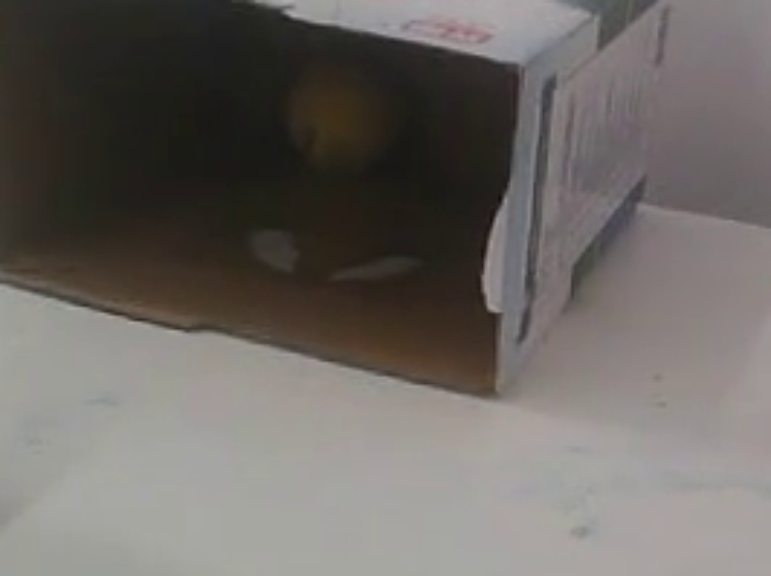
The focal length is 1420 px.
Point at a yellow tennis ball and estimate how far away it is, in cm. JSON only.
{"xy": [343, 114], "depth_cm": 73.3}
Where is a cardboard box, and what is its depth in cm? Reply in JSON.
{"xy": [178, 62], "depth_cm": 70.7}
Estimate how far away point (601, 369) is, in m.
0.586
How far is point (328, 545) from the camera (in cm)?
46.5
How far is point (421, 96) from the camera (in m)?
0.733
